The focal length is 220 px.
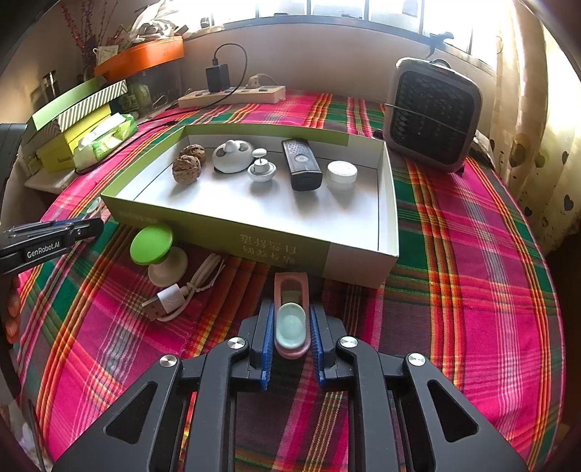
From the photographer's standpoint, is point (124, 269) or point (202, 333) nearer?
point (202, 333)

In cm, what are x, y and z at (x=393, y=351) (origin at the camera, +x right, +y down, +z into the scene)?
(6.0, 6.2, 10.8)

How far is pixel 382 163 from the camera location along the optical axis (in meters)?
0.187

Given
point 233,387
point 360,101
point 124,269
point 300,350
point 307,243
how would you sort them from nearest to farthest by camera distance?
point 233,387, point 300,350, point 307,243, point 124,269, point 360,101

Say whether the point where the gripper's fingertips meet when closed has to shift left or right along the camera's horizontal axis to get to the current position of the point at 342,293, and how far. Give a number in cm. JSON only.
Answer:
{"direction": "right", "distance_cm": 3.2}

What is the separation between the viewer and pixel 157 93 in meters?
0.436

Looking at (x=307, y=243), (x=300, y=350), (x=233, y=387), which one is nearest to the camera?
(x=233, y=387)

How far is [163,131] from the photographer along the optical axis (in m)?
0.320

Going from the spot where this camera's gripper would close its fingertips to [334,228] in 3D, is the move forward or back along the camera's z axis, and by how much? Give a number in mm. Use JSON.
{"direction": "forward", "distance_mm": 35}

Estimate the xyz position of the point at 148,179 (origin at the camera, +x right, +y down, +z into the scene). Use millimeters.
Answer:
(-156, -70, 205)

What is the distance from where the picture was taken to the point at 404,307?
12.5 cm

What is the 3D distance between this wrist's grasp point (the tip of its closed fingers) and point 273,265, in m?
0.027

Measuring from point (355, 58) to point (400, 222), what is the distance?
476 millimetres

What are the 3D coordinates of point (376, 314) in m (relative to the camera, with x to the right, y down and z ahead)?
(0.053, 0.043, 0.123)

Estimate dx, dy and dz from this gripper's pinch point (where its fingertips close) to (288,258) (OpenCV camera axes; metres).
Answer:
(-0.001, -0.028, 0.000)

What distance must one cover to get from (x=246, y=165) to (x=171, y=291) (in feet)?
0.478

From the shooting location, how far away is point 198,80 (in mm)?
493

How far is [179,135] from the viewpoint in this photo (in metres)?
0.229

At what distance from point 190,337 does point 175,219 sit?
76 mm

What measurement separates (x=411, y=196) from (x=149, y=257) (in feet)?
0.738

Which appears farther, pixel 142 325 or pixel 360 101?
pixel 360 101

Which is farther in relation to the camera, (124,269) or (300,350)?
(124,269)

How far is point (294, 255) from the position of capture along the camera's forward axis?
126mm

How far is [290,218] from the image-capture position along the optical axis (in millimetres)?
171

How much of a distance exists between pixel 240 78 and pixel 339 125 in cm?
39.3

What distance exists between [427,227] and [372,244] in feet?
0.208

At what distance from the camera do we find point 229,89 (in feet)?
1.344
